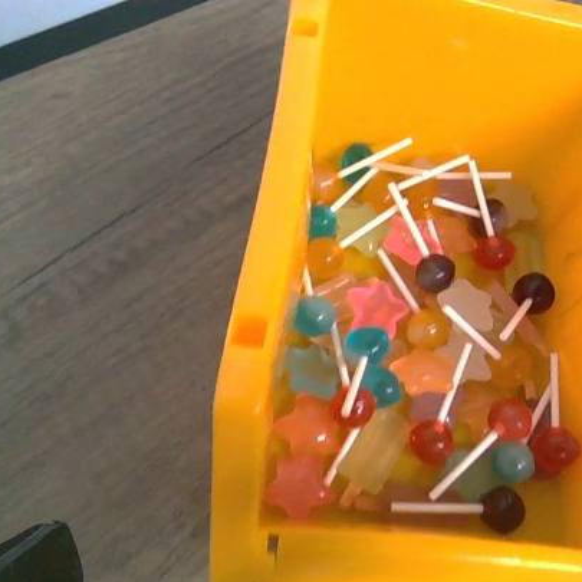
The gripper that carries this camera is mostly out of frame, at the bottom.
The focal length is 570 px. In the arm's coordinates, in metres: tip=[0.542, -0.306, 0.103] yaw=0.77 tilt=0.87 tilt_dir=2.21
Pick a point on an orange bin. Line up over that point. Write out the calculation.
Orange bin: pixel (568, 97)
Going straight down, the gripper lands at: (312, 570)
Gap right in the picture: about 0.083 m
Gap up in the picture: about 0.146 m
Picture right, in the arm's axes = (cos(yaw), sin(yaw)) = (cos(0.77), sin(0.77)) = (0.718, 0.696)
Picture up, in the arm's axes = (-sin(yaw), cos(yaw)) = (-0.696, 0.718)
Move = gap right * picture right + gap up * picture up = 0.083 * (0.718, 0.696) + 0.146 * (-0.696, 0.718) = (-0.042, 0.163) m
New position = tip + move = (0.542, -0.306) + (-0.042, 0.163) = (0.500, -0.143) m
Distance to move = sqrt((-0.042)^2 + 0.163^2) = 0.168 m
Lined up already (within 0.02 m)? 0.168 >= 0.02, so no
